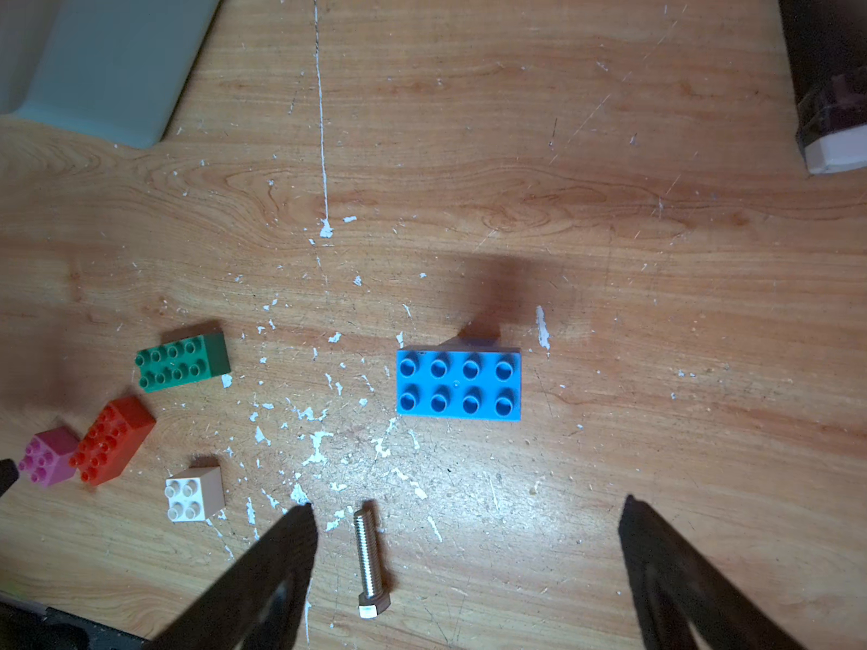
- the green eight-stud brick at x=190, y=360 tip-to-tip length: 6.8 centimeters
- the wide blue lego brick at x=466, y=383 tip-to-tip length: 6.3 centimeters
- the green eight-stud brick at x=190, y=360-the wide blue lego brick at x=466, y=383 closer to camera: the wide blue lego brick
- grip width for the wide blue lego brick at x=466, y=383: 3.2 centimeters
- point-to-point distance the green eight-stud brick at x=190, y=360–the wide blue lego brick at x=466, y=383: 23.3 centimeters
